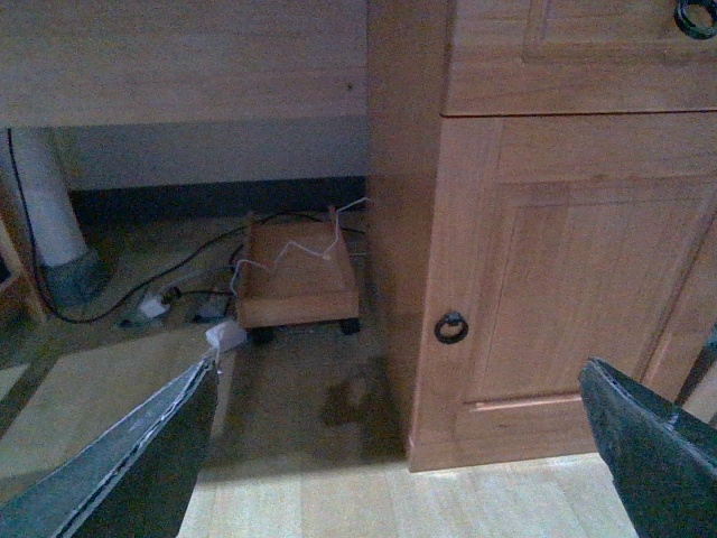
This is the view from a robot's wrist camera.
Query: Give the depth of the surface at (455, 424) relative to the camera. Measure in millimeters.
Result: about 604 mm
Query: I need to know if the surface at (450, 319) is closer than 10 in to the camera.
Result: no
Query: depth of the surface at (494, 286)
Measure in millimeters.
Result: about 503 mm
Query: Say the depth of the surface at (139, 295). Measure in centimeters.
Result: about 116.0 cm
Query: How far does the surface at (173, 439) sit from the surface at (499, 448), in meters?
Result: about 0.645 m
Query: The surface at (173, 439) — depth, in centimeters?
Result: about 8.0 cm
